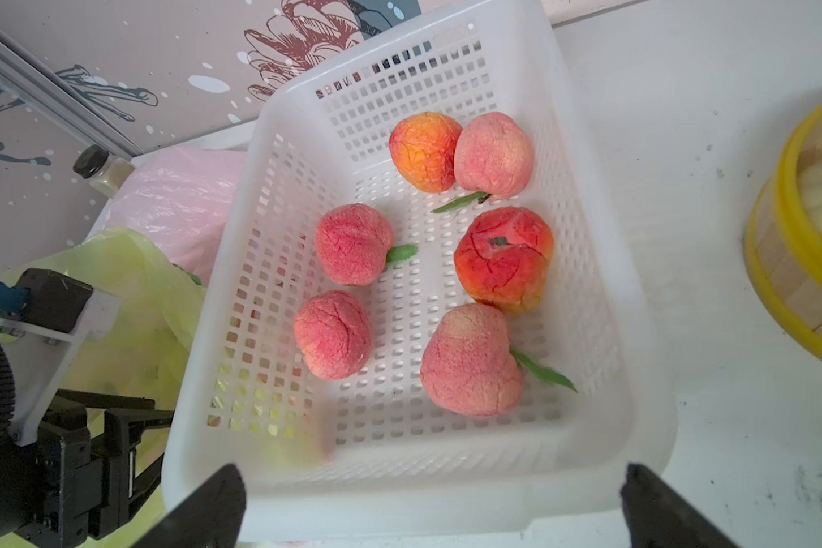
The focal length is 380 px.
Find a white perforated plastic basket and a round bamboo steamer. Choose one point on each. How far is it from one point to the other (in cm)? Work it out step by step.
White perforated plastic basket: at (413, 495), depth ~ 16.6 cm
Round bamboo steamer: at (786, 200), depth ~ 20.1 cm
Gap in the image plane ~ 23.2 cm
Depth gap = 20.1 - 16.6 = 3.5 cm
Total distance = sqrt(gap in the image plane**2 + depth gap**2) = sqrt(23.2**2 + 3.5**2) = 23.5 cm
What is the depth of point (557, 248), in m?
0.258
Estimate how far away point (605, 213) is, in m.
0.191
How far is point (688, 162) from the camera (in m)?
0.297
